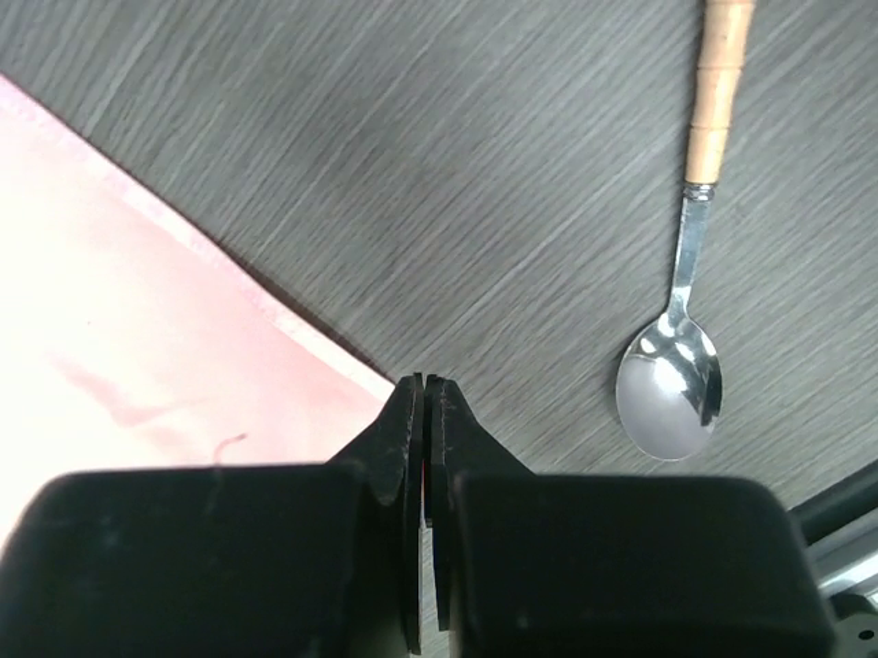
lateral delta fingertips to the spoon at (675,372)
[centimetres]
Right 8.2 cm
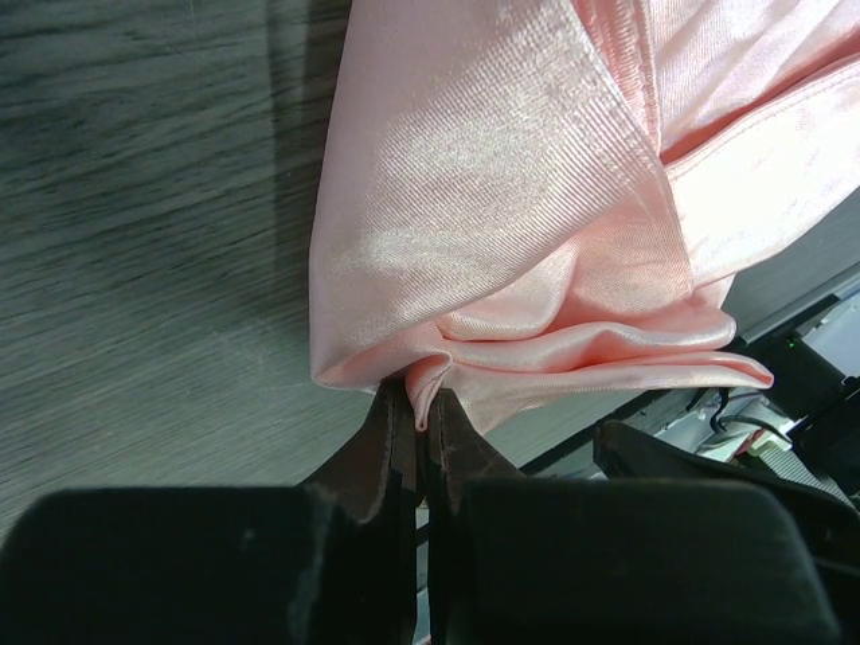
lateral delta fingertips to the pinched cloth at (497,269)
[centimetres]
Right 1.9 cm
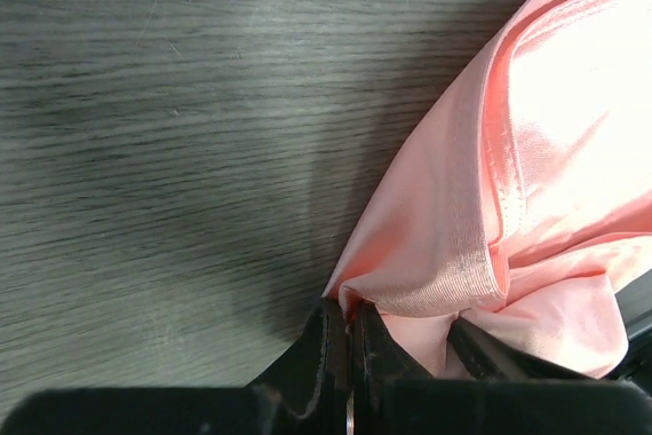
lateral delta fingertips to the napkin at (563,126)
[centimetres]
Right 7.9 cm
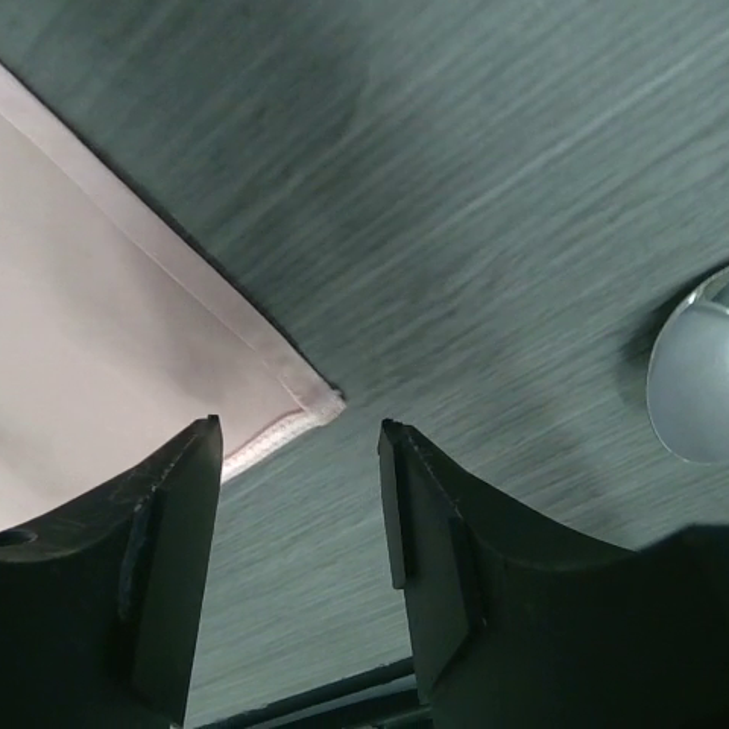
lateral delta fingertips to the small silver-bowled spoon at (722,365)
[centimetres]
Right 9.5 cm
